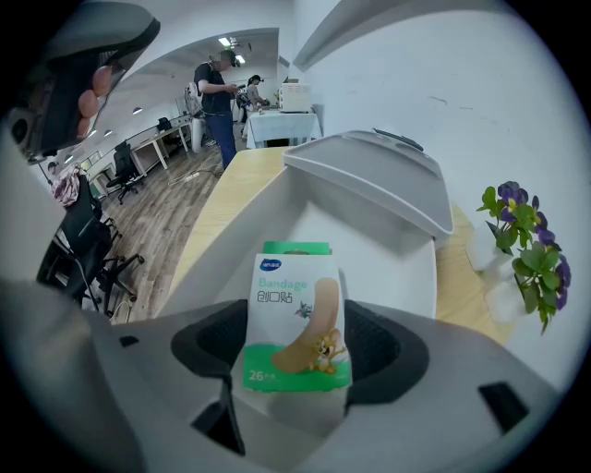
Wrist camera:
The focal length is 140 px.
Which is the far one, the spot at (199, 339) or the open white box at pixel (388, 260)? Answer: open white box at pixel (388, 260)
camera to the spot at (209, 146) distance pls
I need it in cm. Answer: 278.3
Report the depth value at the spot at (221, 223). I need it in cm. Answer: 19.8
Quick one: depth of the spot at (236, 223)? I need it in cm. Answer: 11.4
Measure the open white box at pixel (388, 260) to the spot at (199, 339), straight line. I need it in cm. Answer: 17.7
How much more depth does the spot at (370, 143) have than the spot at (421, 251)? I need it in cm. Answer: 9.2
